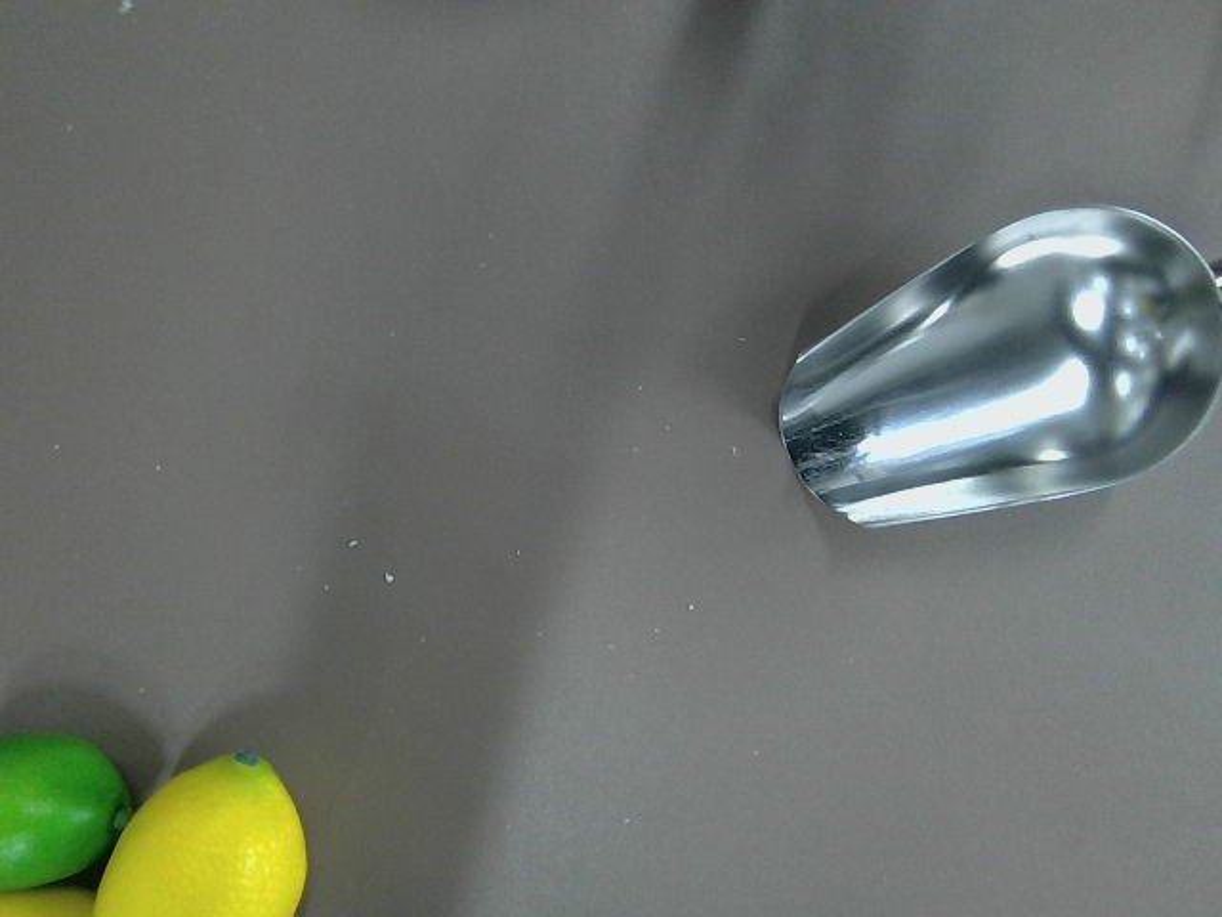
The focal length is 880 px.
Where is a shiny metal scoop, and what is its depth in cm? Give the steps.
Location: (1045, 363)
Edge pixels: (949, 260), (1066, 494)
Span in pixels = sqrt((1066 - 949)**2 + (494 - 260)**2) = 262 px
Real span ~ 9.5 cm
Distance = focal length * real span / span in pixels = 880 * 9.5 / 262 = 31.9 cm
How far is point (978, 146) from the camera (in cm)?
33.5
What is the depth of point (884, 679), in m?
0.337
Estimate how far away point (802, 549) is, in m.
0.338
